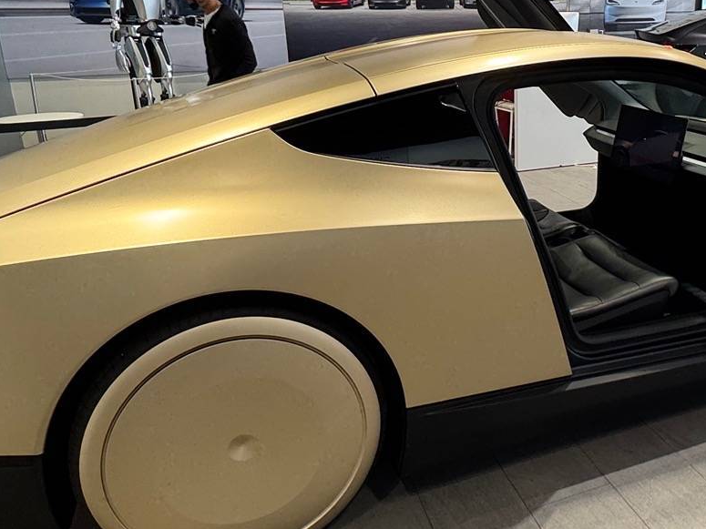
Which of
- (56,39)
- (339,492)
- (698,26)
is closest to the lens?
(339,492)

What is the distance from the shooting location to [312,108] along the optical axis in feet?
4.88

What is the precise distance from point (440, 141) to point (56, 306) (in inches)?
32.8

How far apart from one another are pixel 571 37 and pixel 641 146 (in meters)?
0.82

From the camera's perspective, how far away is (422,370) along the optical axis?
1.58m

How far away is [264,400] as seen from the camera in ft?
5.01

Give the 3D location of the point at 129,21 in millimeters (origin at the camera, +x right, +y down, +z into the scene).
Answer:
(-1526, -1783, 5081)

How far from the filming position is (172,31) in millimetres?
6701

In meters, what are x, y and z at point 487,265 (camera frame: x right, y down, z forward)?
(0.33, 0.00, 1.51)

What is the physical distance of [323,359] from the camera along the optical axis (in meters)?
1.52

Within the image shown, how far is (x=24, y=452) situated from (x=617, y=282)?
154 cm

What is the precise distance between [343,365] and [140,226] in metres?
0.51

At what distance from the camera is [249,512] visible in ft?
5.38

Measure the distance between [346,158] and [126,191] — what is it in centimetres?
44

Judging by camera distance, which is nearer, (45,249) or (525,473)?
(45,249)

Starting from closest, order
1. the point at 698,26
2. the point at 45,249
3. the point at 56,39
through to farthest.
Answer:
the point at 45,249 → the point at 698,26 → the point at 56,39

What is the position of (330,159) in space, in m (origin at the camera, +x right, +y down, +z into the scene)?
(-0.04, -0.24, 1.48)

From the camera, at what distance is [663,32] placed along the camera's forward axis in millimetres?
4949

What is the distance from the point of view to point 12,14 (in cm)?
633

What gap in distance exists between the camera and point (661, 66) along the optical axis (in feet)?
5.20

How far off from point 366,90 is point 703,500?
1.39m

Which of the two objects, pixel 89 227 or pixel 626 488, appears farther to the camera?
pixel 626 488

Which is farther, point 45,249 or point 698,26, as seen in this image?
point 698,26
